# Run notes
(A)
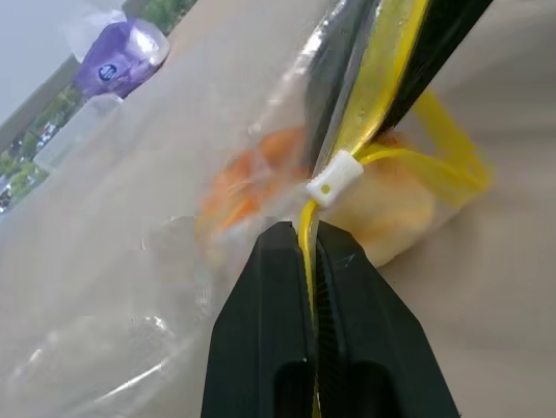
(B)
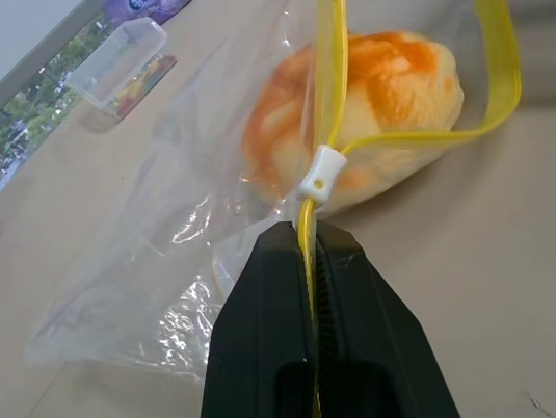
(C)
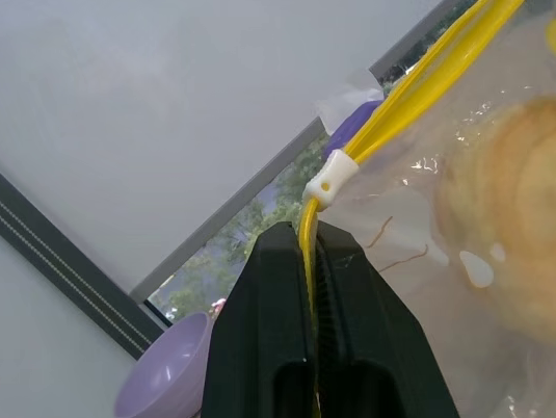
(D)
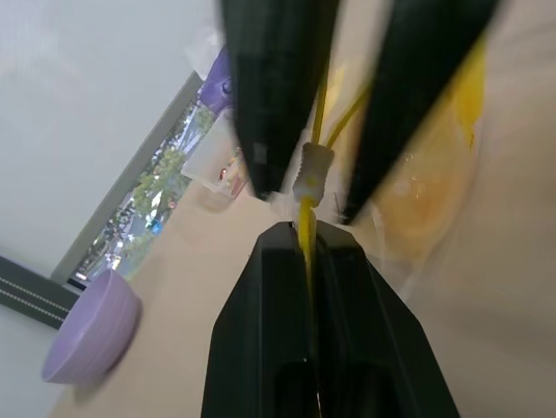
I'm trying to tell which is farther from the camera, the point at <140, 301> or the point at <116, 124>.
The point at <116, 124>.
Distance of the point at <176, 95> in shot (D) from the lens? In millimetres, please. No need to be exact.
Roughly 734mm.
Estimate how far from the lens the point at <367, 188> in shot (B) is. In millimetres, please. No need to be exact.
Roughly 136mm.
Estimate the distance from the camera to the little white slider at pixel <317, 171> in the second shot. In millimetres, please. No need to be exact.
Roughly 90mm.
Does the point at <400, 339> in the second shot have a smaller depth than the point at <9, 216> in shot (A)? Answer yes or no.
Yes.
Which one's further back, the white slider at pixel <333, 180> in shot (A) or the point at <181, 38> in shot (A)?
The point at <181, 38> in shot (A).
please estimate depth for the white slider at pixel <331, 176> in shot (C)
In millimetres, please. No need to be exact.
Roughly 82mm.
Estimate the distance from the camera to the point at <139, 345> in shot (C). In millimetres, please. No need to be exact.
Roughly 646mm.
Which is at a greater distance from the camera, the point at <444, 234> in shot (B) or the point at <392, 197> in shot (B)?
The point at <392, 197> in shot (B).
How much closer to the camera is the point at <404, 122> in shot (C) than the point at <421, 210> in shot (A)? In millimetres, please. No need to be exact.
45mm.
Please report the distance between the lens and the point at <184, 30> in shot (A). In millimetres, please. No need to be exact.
Roughly 591mm.
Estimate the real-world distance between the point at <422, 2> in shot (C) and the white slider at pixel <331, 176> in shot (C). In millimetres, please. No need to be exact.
Roughly 855mm.
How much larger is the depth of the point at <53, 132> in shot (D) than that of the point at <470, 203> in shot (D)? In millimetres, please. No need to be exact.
Roughly 465mm.
